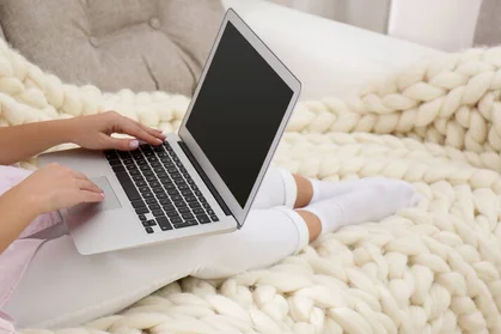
What is the depth value of the laptop keyboard at (x=160, y=188)? 2.08 m
In this picture, how far from the camera is the laptop at (x=190, y=156)? 2.22 m
How far is point (x=90, y=47) from me, looking through this camera? 2.70 m
3.6 m: is point (x=260, y=153) farther than that from the camera? (yes/no) no
Looking at this photo, what's the depth of point (x=148, y=49)? 2.79 m
Please report the distance between the lens and point (x=349, y=332). 2.02 m
How far would I have to move to get from the laptop at (x=190, y=156) to the laptop keyboard at (x=160, y=188) in a straight line? 0.16 m
